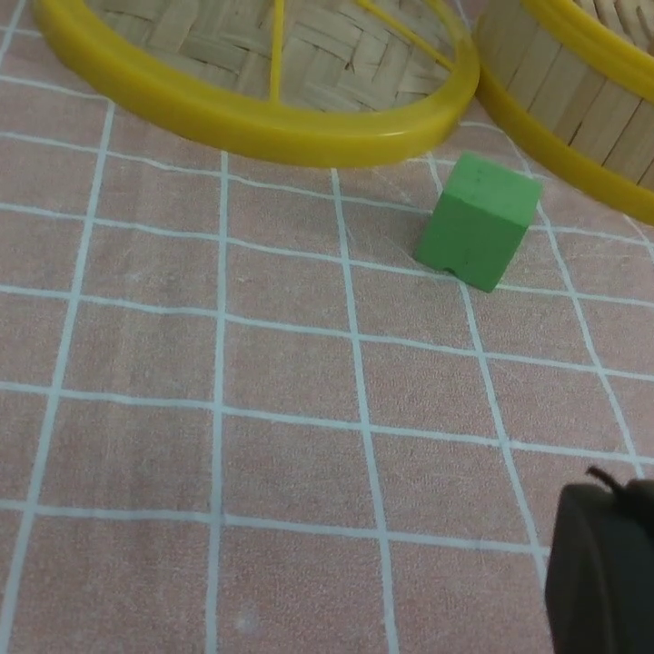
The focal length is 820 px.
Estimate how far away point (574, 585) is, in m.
0.104
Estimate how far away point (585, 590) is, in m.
0.099
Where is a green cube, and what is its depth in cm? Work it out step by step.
Pixel: (478, 222)
Opposite edges: (454, 275), (505, 167)
Size in pixels = √((505 - 454)² + (275 - 167)²) = 119 px
True size ≈ 4.7 cm
Distance from the camera = focal length × true size / size in pixels = 820 × 4.7 / 119 = 32.4 cm
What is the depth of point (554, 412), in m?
0.283
